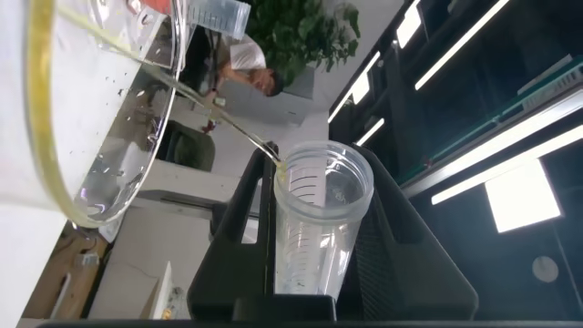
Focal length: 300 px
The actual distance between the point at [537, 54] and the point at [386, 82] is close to 220.2 cm.
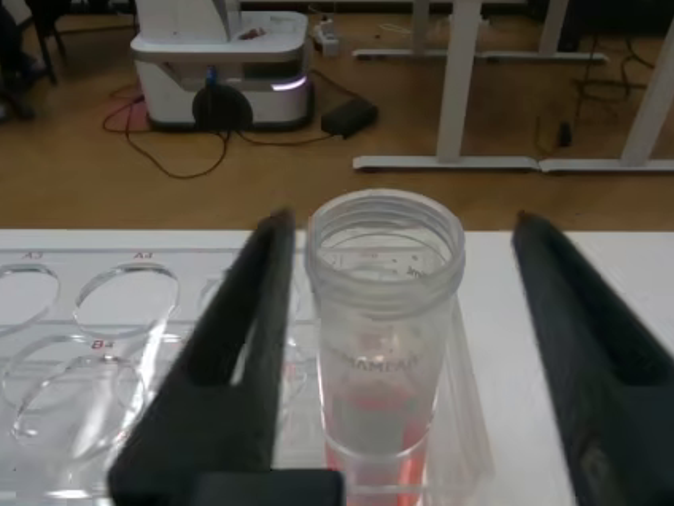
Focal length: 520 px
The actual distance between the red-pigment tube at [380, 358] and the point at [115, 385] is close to 14.8 cm.
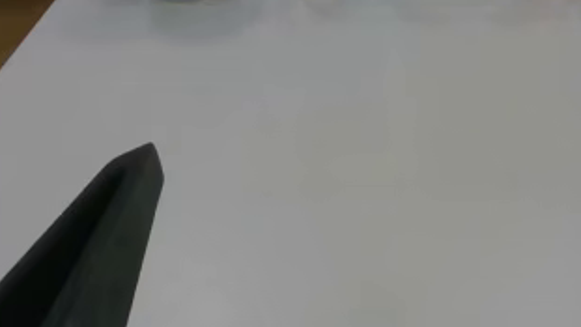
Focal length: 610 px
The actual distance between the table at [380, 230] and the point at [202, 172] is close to 10.7 cm.
